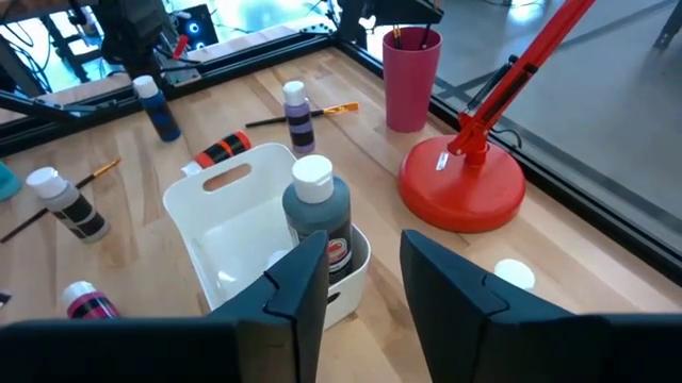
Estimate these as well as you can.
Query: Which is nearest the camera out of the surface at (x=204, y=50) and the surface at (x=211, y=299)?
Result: The surface at (x=211, y=299) is nearer the lens.
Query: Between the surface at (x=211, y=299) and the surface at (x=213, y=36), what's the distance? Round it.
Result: Estimated: 234 cm.
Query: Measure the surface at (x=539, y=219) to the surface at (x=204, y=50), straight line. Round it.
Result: They're about 72 cm apart.
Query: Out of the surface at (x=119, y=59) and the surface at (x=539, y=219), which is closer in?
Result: The surface at (x=539, y=219) is closer.
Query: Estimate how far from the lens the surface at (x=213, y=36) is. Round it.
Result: It's roughly 225 cm from the lens.
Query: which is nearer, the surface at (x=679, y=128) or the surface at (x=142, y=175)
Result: The nearer one is the surface at (x=142, y=175).
